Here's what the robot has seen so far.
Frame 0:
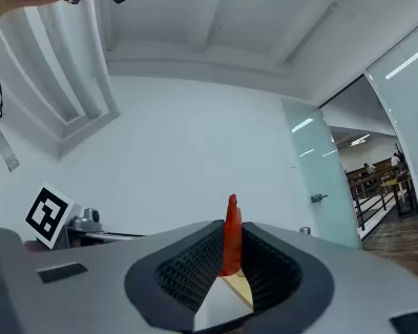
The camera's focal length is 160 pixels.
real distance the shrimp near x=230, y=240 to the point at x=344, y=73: 2.68 meters
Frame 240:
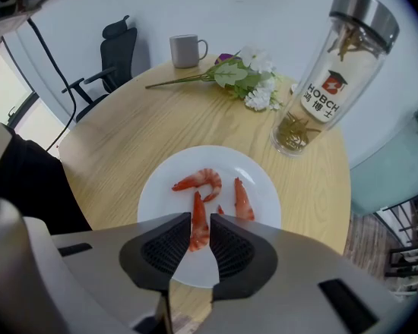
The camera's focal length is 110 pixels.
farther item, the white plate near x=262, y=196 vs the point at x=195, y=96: the point at x=195, y=96
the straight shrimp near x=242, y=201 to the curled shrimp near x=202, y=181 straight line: 0.05 meters
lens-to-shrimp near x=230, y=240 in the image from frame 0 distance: 0.10 meters
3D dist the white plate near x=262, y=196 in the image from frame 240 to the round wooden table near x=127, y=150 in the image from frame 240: 0.20 meters
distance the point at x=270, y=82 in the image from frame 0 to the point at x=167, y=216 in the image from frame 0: 2.47 meters
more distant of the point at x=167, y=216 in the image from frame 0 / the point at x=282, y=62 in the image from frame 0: the point at x=282, y=62 in the image from frame 0
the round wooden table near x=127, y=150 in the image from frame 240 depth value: 0.15 meters
